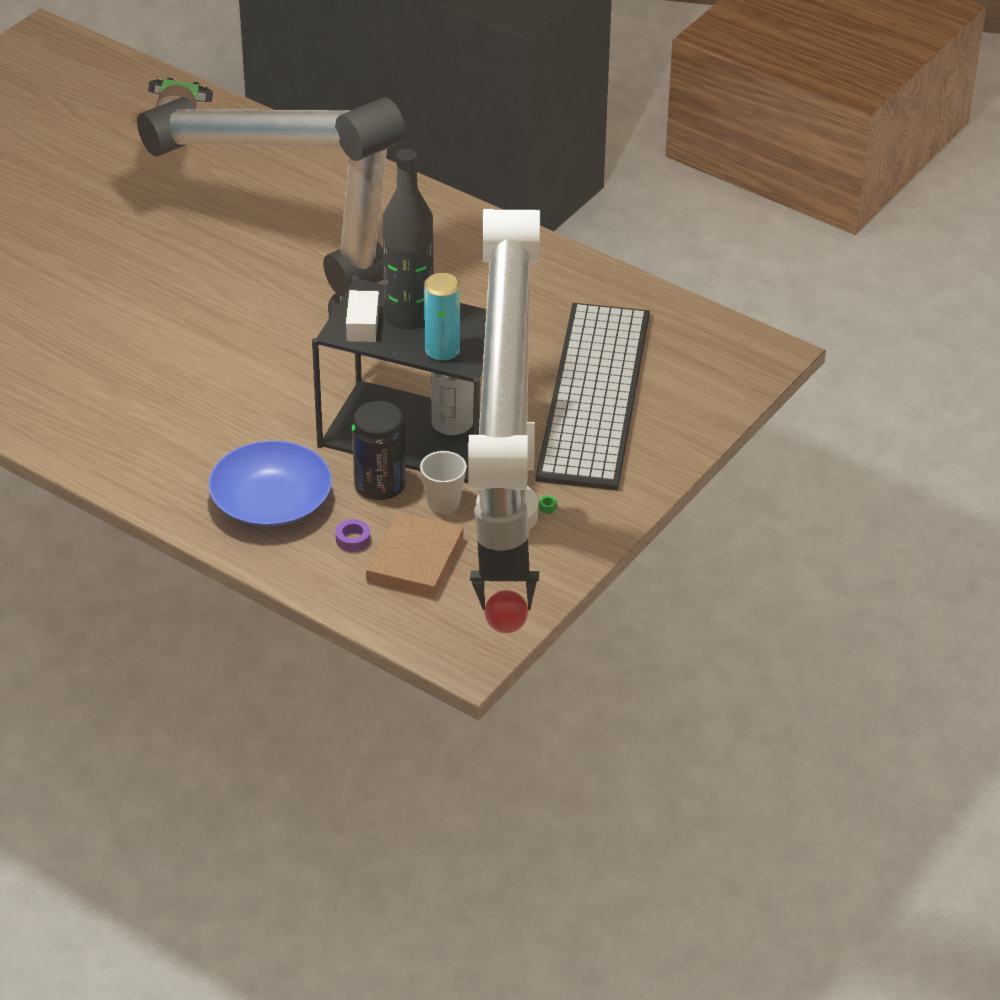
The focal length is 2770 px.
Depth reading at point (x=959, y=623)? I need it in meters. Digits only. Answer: 5.18
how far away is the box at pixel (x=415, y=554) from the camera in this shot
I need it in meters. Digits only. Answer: 4.16
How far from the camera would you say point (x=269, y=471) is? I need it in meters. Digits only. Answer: 4.32
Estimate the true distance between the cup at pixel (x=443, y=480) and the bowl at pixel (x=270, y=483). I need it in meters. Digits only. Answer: 0.27
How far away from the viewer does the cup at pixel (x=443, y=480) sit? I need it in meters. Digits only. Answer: 4.28
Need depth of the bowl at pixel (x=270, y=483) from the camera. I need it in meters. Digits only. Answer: 4.30
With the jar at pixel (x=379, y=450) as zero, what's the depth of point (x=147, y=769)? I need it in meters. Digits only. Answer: 0.69
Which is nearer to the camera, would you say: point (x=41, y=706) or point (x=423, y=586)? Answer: point (x=423, y=586)
